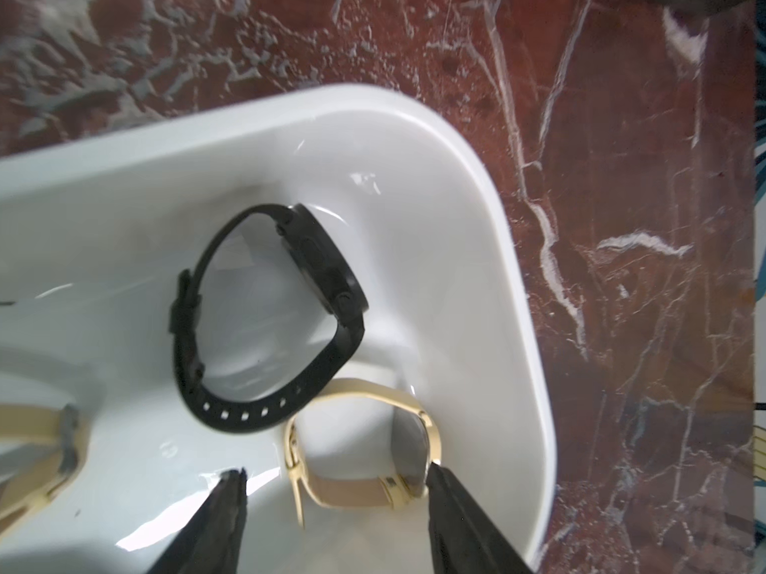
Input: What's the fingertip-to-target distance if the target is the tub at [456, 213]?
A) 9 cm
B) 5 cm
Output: A
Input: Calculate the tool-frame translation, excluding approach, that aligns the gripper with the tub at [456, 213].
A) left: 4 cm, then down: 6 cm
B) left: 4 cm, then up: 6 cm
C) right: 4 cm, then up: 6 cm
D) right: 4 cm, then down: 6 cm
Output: C
